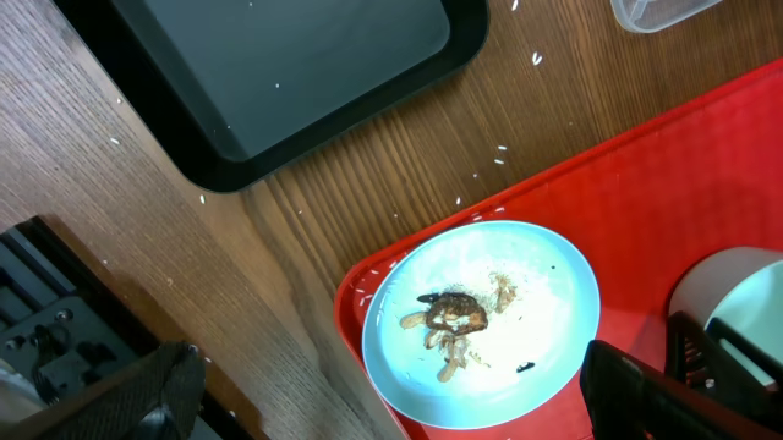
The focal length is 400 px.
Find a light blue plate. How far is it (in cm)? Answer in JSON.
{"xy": [480, 401], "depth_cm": 33.6}
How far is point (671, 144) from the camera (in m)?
0.290
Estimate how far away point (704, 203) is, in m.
0.310
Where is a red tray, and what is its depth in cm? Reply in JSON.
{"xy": [664, 197], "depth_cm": 30.4}
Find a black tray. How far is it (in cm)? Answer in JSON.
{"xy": [224, 154], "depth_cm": 25.1}
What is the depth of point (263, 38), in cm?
23.4
